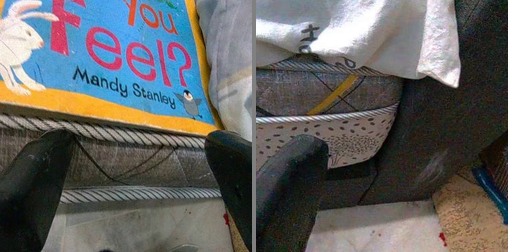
line length the spot at pixel (427, 92) to the brown mat @ (484, 240) = 50.1 cm
depth of the spot at pixel (368, 43) = 26.8 cm
the spot at pixel (449, 161) depth value = 54.9 cm
the brown mat @ (484, 240) z distance from camera = 66.9 cm
